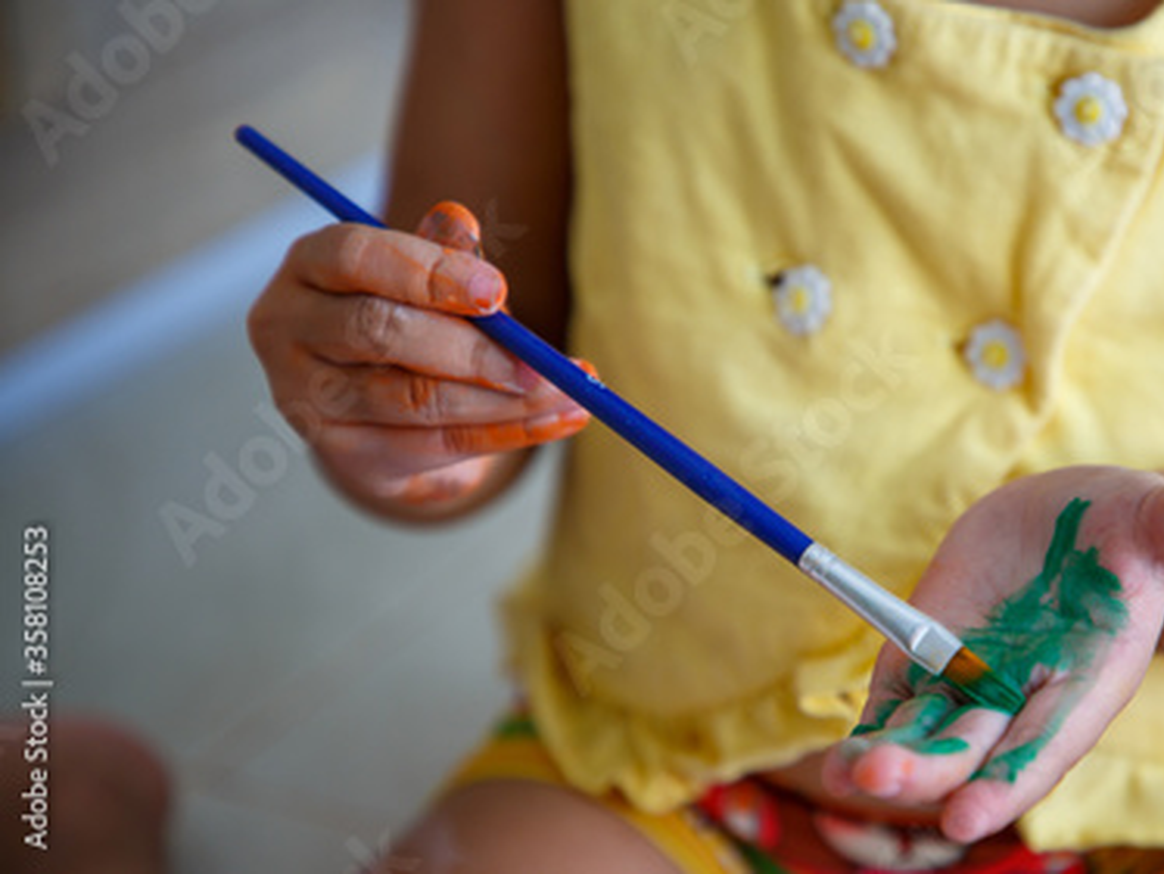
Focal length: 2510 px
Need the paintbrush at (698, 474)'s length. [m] 0.175 m
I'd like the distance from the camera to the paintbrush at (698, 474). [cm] 46.0 cm
